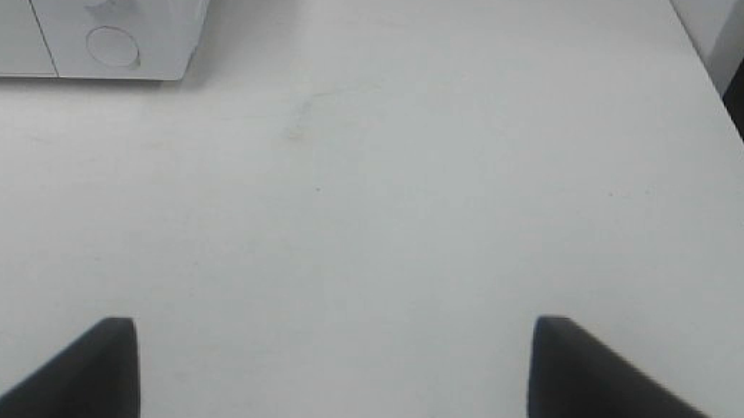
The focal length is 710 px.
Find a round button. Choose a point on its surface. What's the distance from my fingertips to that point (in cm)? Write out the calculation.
Where the fingertips would meet: at (336, 365), depth ≈ 12.0 cm
Round button: at (113, 49), depth ≈ 50.8 cm
Ahead = object depth - fingertip depth = 50.8 - 12.0 = 38.8 cm
Right of the fingertips ≈ -15.7 cm
Down from the fingertips ≈ -12.4 cm
Total distance = √(ahead² + right² + down²) = √(38.8² + (-15.7)² + (-12.4)²) = 43.7 cm
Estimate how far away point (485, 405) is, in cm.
37.8
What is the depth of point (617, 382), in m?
0.095
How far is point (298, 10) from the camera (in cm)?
61.7
